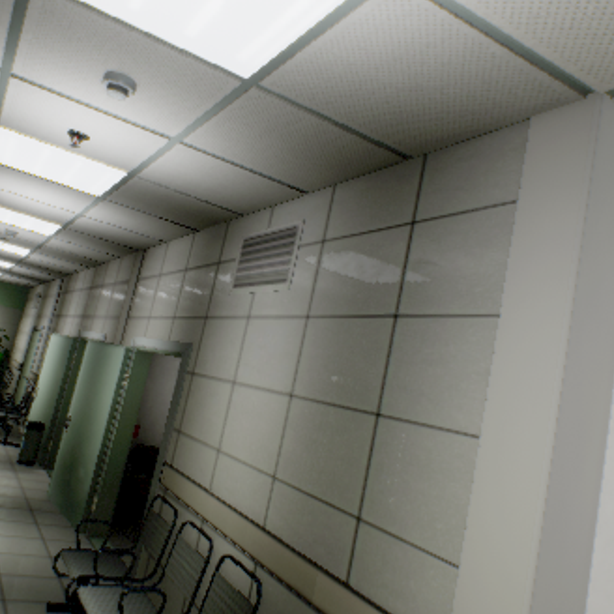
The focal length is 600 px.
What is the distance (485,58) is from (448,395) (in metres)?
1.33

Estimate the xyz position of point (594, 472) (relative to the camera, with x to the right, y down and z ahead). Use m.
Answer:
(1.00, 0.58, 2.27)

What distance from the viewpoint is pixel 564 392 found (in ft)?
7.19

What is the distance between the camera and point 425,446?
8.69 ft

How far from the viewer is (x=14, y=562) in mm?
5090

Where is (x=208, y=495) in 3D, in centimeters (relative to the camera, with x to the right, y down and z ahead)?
(-69, 128, 410)

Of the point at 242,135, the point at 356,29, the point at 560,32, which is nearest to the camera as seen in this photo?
the point at 560,32

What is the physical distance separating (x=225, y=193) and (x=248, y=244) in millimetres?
485

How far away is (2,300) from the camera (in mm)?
17166

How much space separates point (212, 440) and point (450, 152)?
2619 millimetres

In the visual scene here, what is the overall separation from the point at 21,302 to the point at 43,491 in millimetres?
11396

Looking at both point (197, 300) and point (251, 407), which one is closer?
point (251, 407)

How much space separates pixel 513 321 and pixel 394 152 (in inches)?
47.9

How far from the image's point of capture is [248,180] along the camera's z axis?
402 cm

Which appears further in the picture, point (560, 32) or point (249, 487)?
point (249, 487)

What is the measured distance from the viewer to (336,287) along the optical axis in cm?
353

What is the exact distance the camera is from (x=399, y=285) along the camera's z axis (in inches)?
120

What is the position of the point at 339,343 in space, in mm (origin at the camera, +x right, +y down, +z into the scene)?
(165, 196, 3359)

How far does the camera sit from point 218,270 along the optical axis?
513 centimetres

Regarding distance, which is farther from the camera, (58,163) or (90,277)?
(90,277)

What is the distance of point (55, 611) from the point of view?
4383mm

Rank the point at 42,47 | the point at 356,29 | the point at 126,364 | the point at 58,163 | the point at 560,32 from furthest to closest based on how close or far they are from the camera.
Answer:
the point at 126,364 → the point at 58,163 → the point at 42,47 → the point at 356,29 → the point at 560,32

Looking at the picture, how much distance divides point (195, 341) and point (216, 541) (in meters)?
1.76
